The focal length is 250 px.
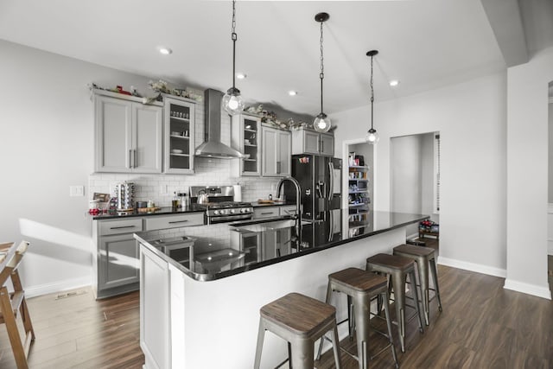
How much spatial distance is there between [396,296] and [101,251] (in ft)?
9.87

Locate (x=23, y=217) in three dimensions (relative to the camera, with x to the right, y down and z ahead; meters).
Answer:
(-2.88, 0.37, 2.80)

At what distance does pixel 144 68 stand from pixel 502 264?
5748 millimetres

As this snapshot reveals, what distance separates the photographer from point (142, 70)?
11.2 feet

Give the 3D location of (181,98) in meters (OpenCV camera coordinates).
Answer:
(-1.40, -1.26, 3.60)

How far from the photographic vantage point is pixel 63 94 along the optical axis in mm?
3021

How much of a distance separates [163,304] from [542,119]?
14.1ft

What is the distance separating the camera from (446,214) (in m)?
4.05

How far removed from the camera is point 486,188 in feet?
12.1

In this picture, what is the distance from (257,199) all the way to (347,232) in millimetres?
3279

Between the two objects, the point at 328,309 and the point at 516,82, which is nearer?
the point at 328,309

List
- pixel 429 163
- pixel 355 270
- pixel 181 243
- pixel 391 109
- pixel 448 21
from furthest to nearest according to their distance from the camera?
1. pixel 429 163
2. pixel 391 109
3. pixel 448 21
4. pixel 355 270
5. pixel 181 243

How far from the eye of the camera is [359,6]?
2.19m

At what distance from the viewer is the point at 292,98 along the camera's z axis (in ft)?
15.3

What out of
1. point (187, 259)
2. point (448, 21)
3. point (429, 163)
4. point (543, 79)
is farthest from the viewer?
point (429, 163)

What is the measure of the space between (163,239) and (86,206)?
7.87ft

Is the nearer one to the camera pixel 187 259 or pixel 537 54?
pixel 187 259

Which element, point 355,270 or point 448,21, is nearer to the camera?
point 355,270

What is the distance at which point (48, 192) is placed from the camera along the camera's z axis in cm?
294

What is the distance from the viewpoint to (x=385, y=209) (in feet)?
15.6

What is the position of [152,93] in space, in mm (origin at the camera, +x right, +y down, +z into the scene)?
(-1865, -1365, 3703)

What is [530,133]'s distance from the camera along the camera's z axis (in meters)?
2.97

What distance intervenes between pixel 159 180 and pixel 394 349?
349cm
